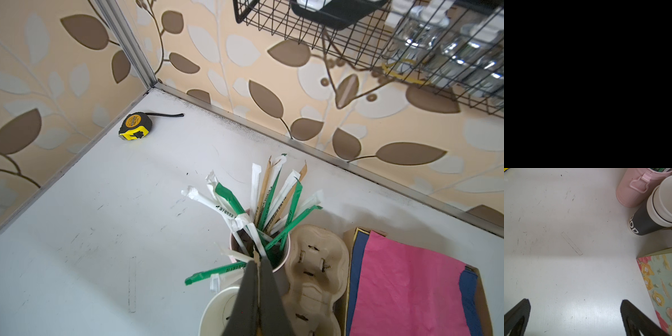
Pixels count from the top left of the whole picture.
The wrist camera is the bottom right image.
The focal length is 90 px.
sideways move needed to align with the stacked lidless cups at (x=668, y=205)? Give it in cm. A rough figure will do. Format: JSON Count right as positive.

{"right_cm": 18}

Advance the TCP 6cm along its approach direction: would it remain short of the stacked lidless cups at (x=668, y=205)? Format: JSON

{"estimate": true}

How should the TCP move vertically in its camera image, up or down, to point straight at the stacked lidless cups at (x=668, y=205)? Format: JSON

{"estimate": "up"}

